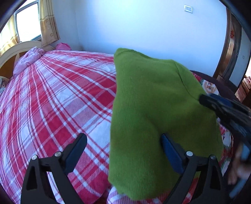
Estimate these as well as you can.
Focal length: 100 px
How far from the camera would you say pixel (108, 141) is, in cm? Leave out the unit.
14.6
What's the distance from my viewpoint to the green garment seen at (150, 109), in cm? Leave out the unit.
11.3
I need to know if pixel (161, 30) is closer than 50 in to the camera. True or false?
True
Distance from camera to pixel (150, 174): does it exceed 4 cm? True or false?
True
